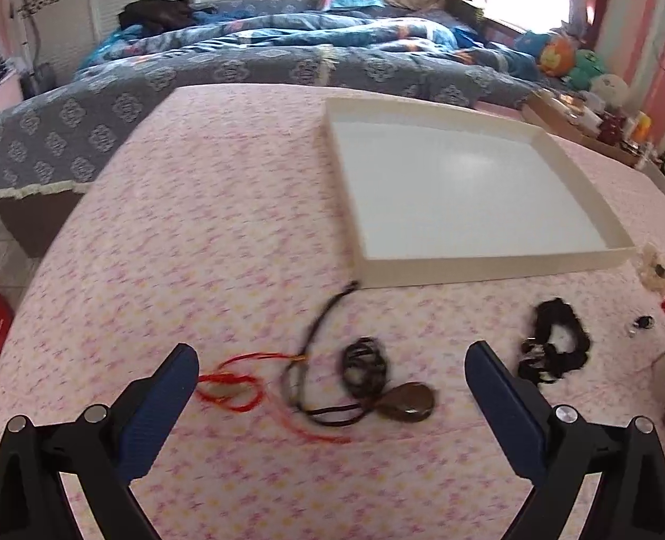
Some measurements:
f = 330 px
* **range the surface at (465, 192) to the surface at (507, 412):** 273 millimetres
* **the surface at (507, 412) z distance from camera:** 78 millimetres
* **line length the surface at (354, 243) to the surface at (54, 267):** 259 millimetres
* **farther from lens, the surface at (54, 267) or the surface at (465, 192):** the surface at (465, 192)
* **estimated depth of the surface at (354, 243):** 222 millimetres
* **the surface at (121, 268) distance to camera:** 216 millimetres
* **measured distance the surface at (121, 268) to the surface at (324, 166):** 208 millimetres
